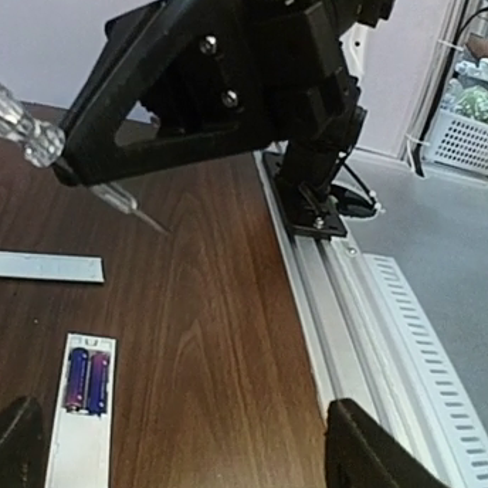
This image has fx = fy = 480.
Operator: Which side of the remote is its far side from the gripper, left or right, as the camera sees it?
Robot: left
Operator: If the goal is to get the remote nearer the photo's vertical midline, should I tap its left or right side?
Robot: left
Operator: Would the remote lead if the remote and the thin white cover strip got reeled in toward the camera together?
Robot: yes
Operator: In standard image coordinates, where y grows downward, which of the remote or the thin white cover strip has the smaller y value?
Robot: the thin white cover strip
Operator: Scanning the photo from top to bottom, which of the remote or the thin white cover strip would you reach first?
Robot: the thin white cover strip
